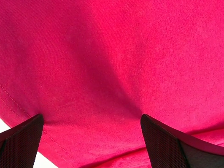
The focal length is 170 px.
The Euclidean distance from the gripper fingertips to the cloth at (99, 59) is 54 millimetres.
